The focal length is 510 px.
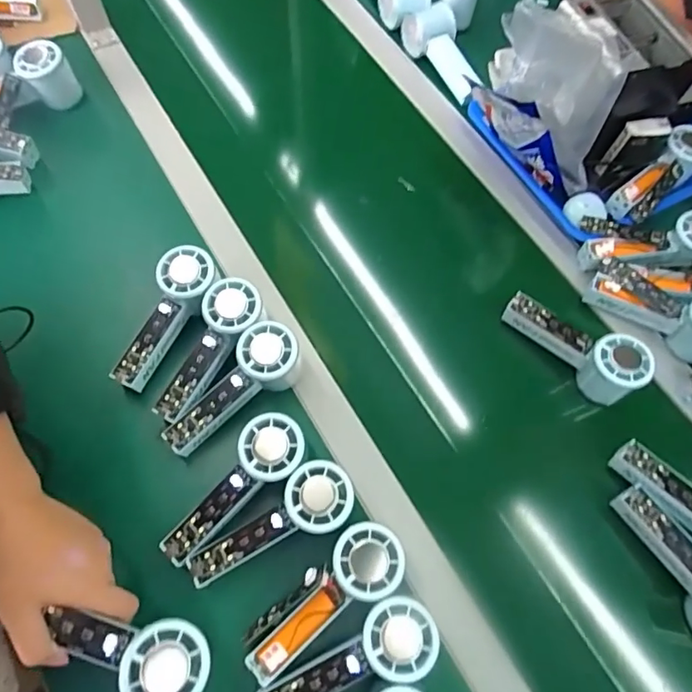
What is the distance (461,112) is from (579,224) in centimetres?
22.2

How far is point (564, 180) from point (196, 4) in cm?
149.0

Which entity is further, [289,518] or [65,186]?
[65,186]

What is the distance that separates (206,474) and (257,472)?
98mm

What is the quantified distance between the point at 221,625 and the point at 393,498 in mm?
199

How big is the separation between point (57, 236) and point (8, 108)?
18.5 cm

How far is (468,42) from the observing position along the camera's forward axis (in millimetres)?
783

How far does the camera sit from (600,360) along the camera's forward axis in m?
0.50

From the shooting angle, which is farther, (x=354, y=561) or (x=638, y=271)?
(x=638, y=271)

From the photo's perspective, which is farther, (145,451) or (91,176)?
(91,176)

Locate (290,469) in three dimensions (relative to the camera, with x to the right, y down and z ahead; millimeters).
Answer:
(-48, 106, 438)

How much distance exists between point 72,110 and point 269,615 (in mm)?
649

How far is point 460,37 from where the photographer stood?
0.78 m

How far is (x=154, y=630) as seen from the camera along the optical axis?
1.172 ft

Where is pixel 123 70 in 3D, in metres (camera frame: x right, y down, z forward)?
(-0.302, -0.375, 0.691)

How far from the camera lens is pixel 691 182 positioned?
63.9 centimetres

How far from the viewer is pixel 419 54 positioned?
0.72 meters

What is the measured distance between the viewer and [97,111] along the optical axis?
66.1 centimetres

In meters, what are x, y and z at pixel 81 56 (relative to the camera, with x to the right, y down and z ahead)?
(-0.357, -0.389, 0.684)

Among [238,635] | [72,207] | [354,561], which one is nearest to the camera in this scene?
[354,561]

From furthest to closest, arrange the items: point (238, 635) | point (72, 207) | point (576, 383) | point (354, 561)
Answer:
point (72, 207)
point (576, 383)
point (238, 635)
point (354, 561)

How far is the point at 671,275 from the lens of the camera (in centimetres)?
56.6

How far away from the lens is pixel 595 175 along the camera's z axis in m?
0.66
